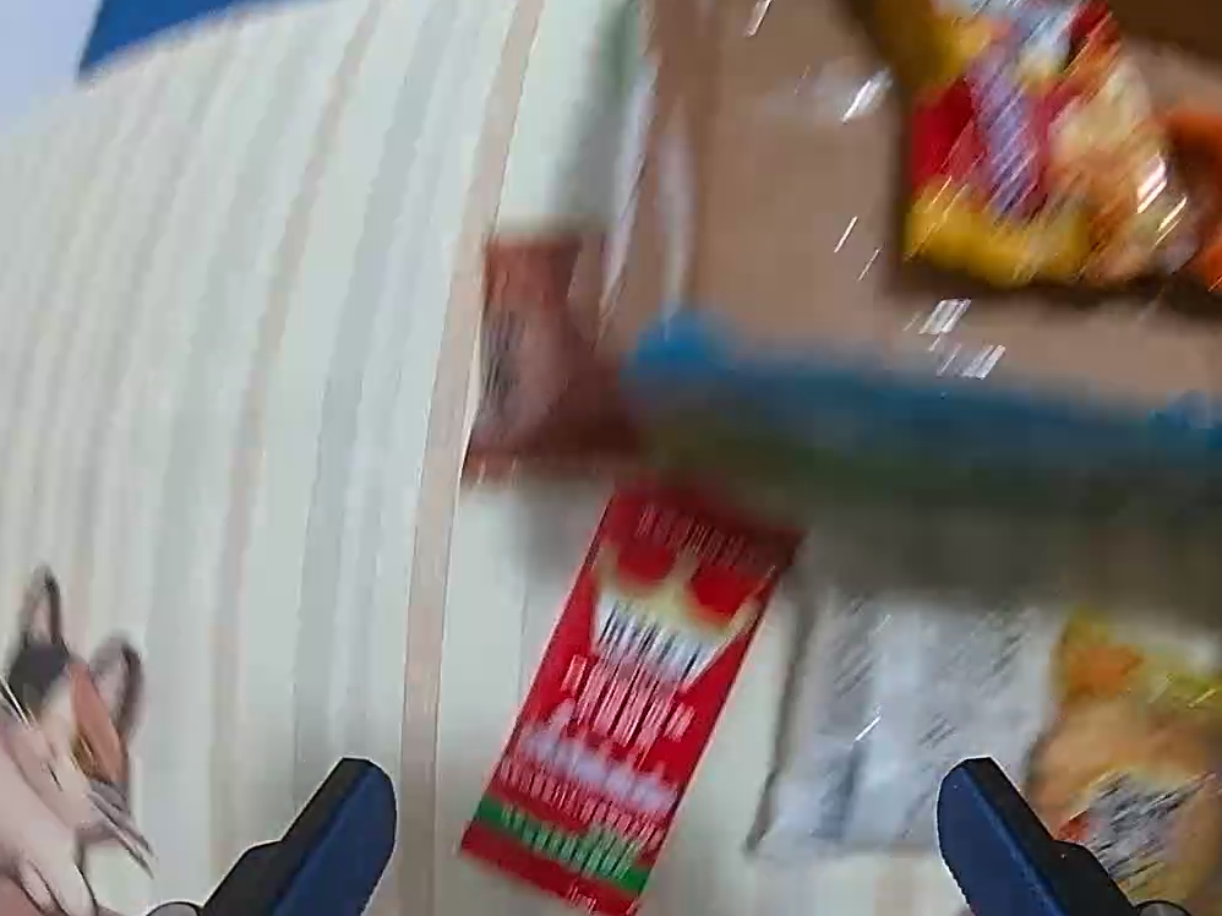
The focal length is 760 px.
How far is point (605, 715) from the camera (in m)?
0.224
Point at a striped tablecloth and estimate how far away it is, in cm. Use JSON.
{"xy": [169, 337], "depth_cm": 25.9}
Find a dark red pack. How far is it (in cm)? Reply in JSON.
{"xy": [536, 361], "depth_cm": 24.1}
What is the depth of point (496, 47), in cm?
26.4
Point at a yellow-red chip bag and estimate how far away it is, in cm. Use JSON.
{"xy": [1026, 116], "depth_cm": 19.2}
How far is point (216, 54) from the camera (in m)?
0.285
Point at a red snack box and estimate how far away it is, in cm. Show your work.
Pixel: (634, 704)
Opposite edges: (542, 661), (710, 735)
Span in pixels = √((710 − 542)² + (735 − 661)²) = 184 px
Actual span ≈ 5.6 cm
Depth = focal length × actual span ÷ span in pixels = 760 × 5.6 ÷ 184 = 23.1 cm
